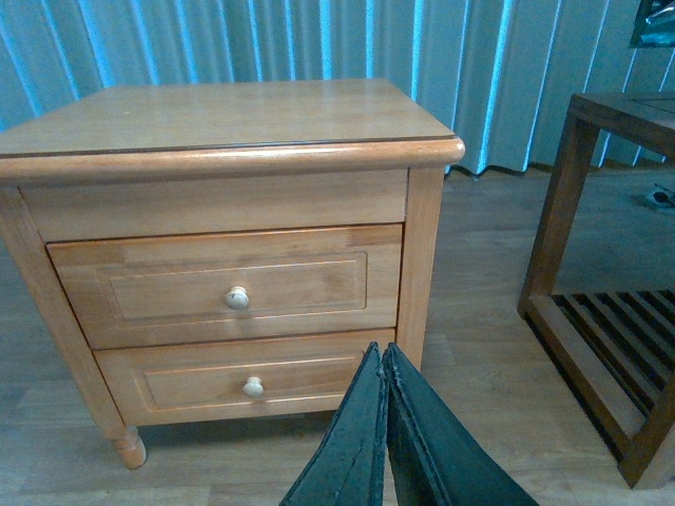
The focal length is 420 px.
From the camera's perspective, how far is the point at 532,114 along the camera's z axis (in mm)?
1534

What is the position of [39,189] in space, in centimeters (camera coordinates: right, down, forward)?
(-28.0, -6.5, 39.0)

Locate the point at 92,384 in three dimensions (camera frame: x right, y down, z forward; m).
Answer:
(-0.312, 0.160, 0.527)

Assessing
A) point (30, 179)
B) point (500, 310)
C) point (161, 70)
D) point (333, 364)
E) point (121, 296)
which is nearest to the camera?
point (30, 179)

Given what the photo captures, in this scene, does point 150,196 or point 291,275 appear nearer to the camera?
point 150,196

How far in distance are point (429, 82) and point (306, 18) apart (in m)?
0.475

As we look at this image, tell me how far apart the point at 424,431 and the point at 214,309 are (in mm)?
446

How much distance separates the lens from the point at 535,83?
58.23 inches

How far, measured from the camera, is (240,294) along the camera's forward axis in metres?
0.457

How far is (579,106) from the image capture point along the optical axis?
69.7cm

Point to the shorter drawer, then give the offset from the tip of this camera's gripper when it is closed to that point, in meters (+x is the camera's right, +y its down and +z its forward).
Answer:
(248, 380), offset (-0.126, 0.138, 0.450)

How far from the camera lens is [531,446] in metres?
0.662

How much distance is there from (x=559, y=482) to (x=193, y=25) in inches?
58.72

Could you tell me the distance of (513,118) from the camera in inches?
61.66

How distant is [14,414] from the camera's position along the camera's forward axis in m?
0.731

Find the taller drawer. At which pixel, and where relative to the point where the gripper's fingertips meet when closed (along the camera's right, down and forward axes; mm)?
[227,285], offset (-132, 8, 369)

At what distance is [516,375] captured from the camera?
0.787 m

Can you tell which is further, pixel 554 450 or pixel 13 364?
pixel 13 364

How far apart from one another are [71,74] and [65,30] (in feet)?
0.415
